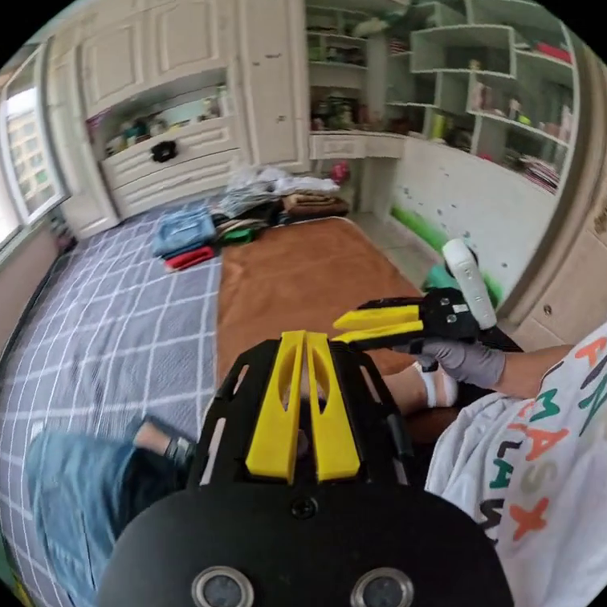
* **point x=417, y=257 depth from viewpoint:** 2.37m
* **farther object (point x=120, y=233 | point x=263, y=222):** Point x=120, y=233
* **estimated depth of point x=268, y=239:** 1.31m
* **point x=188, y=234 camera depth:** 1.19m
